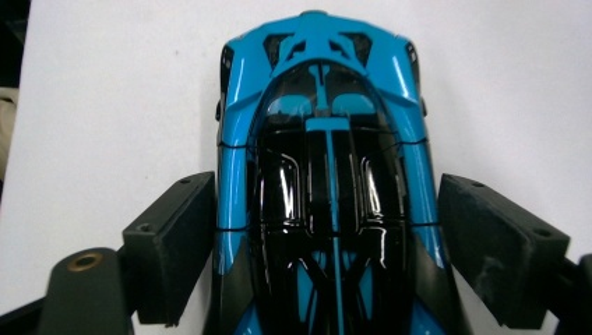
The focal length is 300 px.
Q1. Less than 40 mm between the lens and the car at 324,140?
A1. no

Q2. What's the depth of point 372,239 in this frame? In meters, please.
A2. 0.071 m

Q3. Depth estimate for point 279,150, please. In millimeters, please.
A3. 78 mm

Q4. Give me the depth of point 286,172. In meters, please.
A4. 0.075 m

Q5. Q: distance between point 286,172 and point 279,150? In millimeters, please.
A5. 6 mm

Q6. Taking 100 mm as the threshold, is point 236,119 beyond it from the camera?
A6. no

